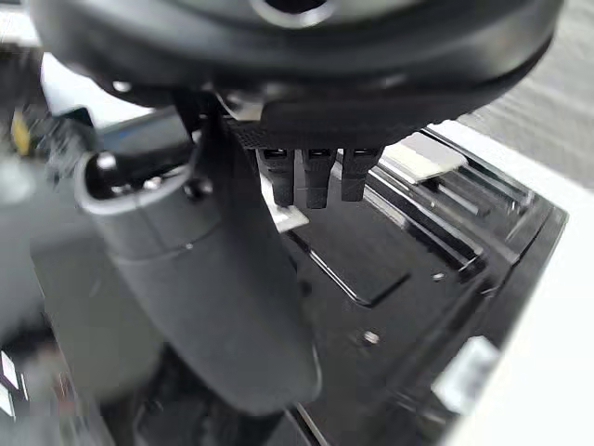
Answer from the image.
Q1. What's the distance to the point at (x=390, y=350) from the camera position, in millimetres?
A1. 219 millimetres.

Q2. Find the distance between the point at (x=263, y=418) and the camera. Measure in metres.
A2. 0.171 metres.

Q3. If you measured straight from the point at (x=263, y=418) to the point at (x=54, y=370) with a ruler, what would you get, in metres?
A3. 0.115 metres.

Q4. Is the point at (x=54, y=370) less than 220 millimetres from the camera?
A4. Yes.

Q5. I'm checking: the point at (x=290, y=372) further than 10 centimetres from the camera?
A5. No.

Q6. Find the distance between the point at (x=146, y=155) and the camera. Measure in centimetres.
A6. 5.1 centimetres.

